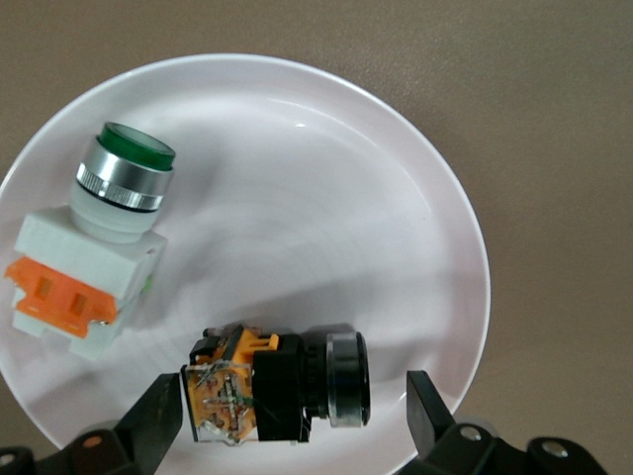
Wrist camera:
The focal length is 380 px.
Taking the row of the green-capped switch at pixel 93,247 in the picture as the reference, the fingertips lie below it.
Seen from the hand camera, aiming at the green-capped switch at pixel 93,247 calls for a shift up.
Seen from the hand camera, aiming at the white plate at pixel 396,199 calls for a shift up.
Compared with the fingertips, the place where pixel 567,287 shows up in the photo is higher.
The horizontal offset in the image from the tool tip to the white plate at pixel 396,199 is 4.0 centimeters to the right.
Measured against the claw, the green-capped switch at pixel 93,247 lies left.
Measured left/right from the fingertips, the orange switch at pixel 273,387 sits 0.6 centimeters to the left.
